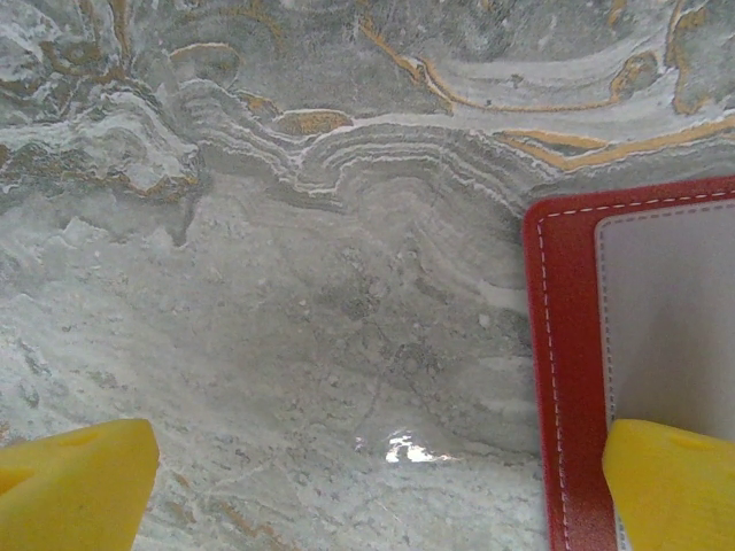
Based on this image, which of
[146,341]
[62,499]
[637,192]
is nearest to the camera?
[62,499]

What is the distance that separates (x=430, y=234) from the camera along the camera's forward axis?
0.321 ft

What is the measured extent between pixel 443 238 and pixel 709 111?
0.056m

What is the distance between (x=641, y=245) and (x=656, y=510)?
1.92 inches

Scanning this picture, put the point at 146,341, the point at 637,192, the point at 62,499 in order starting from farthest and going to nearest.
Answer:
1. the point at 146,341
2. the point at 637,192
3. the point at 62,499

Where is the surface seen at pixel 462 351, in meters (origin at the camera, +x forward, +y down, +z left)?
(0.101, 0.017, -0.020)

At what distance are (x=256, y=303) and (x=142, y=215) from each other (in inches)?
1.37

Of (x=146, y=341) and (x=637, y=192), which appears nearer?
(x=637, y=192)

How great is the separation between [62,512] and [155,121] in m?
0.080

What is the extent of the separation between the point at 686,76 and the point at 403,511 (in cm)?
11.2

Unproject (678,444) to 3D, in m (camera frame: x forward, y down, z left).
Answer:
(0.077, 0.029, -0.053)

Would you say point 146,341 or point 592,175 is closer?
point 592,175

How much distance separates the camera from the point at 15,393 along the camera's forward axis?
4.77 inches

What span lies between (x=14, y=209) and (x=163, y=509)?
8.7 cm

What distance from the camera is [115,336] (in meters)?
0.114

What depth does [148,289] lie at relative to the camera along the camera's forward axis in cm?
11.0

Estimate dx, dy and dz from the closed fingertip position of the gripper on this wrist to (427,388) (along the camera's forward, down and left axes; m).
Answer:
(0.011, -0.009, -0.011)

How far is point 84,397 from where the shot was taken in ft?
0.388

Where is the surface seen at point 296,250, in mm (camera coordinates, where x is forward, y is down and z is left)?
(103, -6, 17)

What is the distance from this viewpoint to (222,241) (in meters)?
0.105

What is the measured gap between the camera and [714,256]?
0.294ft

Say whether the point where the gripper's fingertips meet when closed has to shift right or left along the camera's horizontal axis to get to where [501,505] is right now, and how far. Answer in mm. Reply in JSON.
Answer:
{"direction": "right", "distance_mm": 29}

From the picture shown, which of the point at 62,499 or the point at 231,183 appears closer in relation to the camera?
the point at 62,499

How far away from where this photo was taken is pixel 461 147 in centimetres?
9.4

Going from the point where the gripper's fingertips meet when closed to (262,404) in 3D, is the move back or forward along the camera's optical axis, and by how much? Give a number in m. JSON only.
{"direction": "forward", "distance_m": 0.018}

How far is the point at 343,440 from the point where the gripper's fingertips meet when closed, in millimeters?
19

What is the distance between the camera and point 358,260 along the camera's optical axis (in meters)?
0.101
